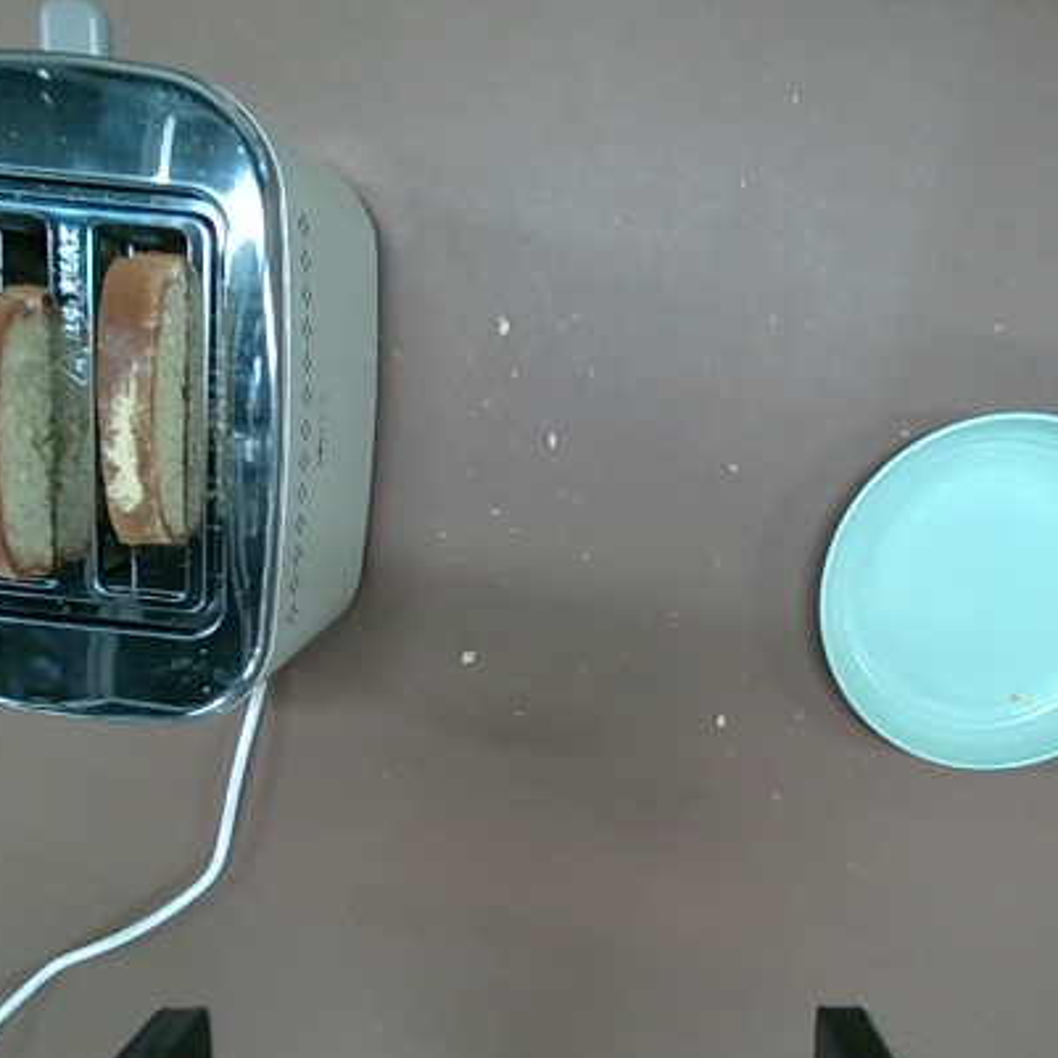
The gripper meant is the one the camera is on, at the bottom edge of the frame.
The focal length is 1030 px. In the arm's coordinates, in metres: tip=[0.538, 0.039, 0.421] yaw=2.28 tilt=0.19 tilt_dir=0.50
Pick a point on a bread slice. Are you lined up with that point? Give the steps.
Bread slice: at (154, 420)
Going straight down, the gripper lands at: (592, 548)
Error right in the picture ≈ -0.143 m
Error up in the picture ≈ 0.086 m
Picture right, in the arm's axes = (cos(yaw), sin(yaw)) = (cos(2.28), sin(2.28)) = (-0.651, 0.759)
Picture up, in the arm's axes = (-sin(yaw), cos(yaw)) = (-0.759, -0.651)
Move = error right × picture right + error up × picture up = -0.143 × (-0.651, 0.759) + 0.086 × (-0.759, -0.651) = (0.028, -0.165) m
Goal = tip + move = (0.538, 0.039) + (0.028, -0.165) = (0.566, -0.126) m
Length of the move = √(0.028² + (-0.165)²) = 0.167 m
Lined up (within 0.02 m)? 0.167 ≥ 0.02, so no
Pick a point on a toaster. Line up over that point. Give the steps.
Toaster: at (30, 167)
Going straight down, the gripper lands at: (592, 548)
Error right in the picture ≈ -0.193 m
Error up in the picture ≈ 0.173 m
Picture right, in the arm's axes = (cos(yaw), sin(yaw)) = (cos(2.28), sin(2.28)) = (-0.651, 0.759)
Picture up, in the arm's axes = (-sin(yaw), cos(yaw)) = (-0.759, -0.651)
Move = error right × picture right + error up × picture up = -0.193 × (-0.651, 0.759) + 0.173 × (-0.759, -0.651) = (-0.006, -0.259) m
Goal = tip + move = (0.538, 0.039) + (-0.006, -0.259) = (0.532, -0.220) m
Length of the move = √((-0.006)² + (-0.259)²) = 0.259 m
Lined up already (within 0.02 m)? 0.259 ≥ 0.02, so no
